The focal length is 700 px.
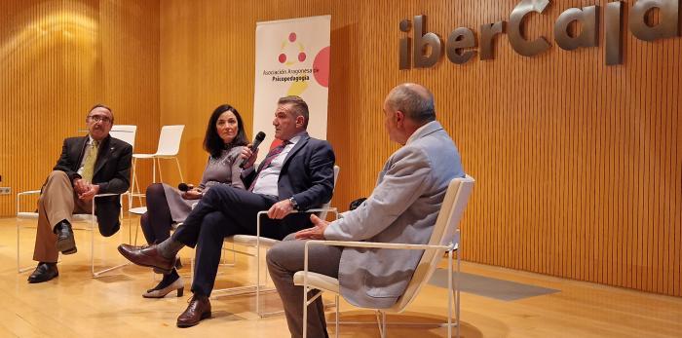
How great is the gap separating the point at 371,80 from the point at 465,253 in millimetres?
1817

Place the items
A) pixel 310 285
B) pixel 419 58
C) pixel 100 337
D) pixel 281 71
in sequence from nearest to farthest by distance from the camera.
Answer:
pixel 310 285 < pixel 100 337 < pixel 419 58 < pixel 281 71

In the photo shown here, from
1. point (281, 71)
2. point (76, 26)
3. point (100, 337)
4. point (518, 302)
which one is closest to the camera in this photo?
point (100, 337)

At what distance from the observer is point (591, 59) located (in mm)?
4680

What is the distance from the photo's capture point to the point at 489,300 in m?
4.28

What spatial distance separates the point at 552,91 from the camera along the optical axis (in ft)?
16.2

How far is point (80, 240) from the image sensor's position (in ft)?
22.0

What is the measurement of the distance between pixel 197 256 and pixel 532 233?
102 inches

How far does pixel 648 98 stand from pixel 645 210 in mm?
707

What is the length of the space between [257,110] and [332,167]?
3.30m

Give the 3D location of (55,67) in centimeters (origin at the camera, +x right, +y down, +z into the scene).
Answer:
(-369, -131, 902)

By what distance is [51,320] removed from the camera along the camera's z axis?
3.68 metres

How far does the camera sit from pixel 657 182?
14.3 ft

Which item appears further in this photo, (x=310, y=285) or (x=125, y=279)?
(x=125, y=279)

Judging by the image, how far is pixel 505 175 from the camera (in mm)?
5293

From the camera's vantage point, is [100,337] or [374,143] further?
[374,143]

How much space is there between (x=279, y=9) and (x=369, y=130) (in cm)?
197

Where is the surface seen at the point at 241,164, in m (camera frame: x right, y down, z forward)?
(-0.63, -0.03, 4.43)

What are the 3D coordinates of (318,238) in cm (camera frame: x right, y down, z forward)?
(-9, 28, 279)

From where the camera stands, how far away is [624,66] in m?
4.51

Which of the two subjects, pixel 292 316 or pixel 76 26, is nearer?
pixel 292 316

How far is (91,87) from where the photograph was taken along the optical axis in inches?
365

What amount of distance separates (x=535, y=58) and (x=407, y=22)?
4.35 feet
